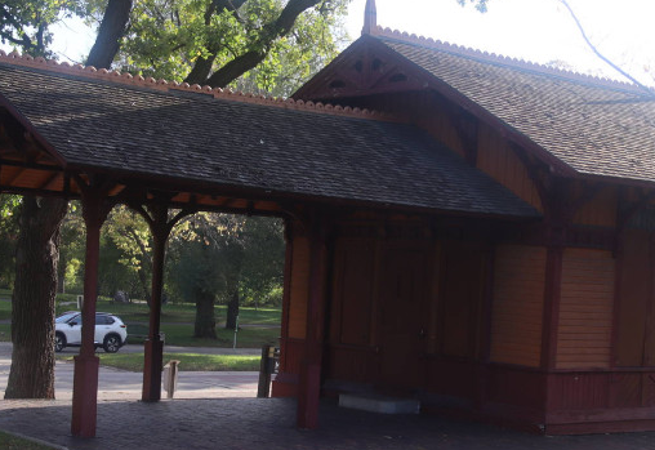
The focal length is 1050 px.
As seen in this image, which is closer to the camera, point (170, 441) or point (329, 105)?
point (170, 441)

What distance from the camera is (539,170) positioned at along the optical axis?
16.0 m

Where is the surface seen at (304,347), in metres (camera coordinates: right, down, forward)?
(-0.32, 1.75, 14.92)

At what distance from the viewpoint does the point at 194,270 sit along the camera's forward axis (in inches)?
1552

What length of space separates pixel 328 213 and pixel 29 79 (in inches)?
172

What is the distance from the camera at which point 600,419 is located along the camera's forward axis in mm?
16143

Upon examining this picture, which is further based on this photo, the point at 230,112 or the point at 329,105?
the point at 329,105

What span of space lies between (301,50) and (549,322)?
9.71m

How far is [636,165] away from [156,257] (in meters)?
7.97

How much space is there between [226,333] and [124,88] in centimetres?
3187

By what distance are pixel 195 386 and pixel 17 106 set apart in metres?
13.5

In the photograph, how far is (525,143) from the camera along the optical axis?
603 inches

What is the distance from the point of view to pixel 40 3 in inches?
768

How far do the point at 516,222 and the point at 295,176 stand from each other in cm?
416

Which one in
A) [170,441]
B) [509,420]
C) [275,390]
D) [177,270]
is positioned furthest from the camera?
[177,270]

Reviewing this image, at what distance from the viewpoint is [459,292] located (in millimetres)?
17196

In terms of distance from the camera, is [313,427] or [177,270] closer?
[313,427]

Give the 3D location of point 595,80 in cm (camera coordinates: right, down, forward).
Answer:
(549, -295, 2169)

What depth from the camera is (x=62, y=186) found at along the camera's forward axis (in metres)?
17.3

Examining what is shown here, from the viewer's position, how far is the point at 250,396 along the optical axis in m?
19.9

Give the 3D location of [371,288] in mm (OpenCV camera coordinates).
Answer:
(784, 1114, 18470)

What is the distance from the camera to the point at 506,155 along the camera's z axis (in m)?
16.7

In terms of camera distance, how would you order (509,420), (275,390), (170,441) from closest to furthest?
1. (170,441)
2. (509,420)
3. (275,390)
